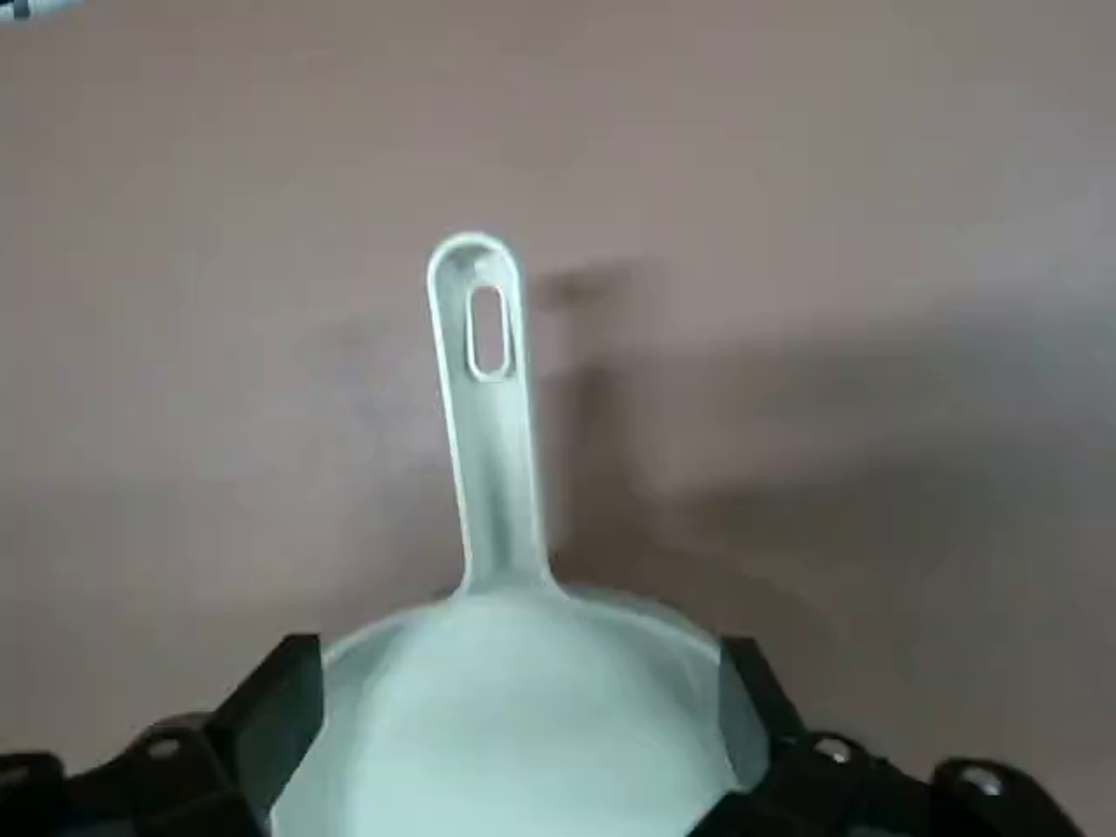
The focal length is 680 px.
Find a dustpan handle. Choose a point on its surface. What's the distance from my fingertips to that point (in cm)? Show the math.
Where the fingertips would meet: pixel (525, 647), depth ≈ 15.6 cm
Dustpan handle: pixel (490, 426), depth ≈ 24.5 cm
Ahead = object depth − fingertip depth = 24.5 − 15.6 = 8.9 cm
Right of the fingertips ≈ -1.7 cm
Down from the fingertips ≈ -5.1 cm
Distance = √(ahead² + right² + down²) = √(8.9² + (-1.7)² + (-5.1)²) = 10.4 cm
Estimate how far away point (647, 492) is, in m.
0.30
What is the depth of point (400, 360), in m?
0.31
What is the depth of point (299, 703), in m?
0.13
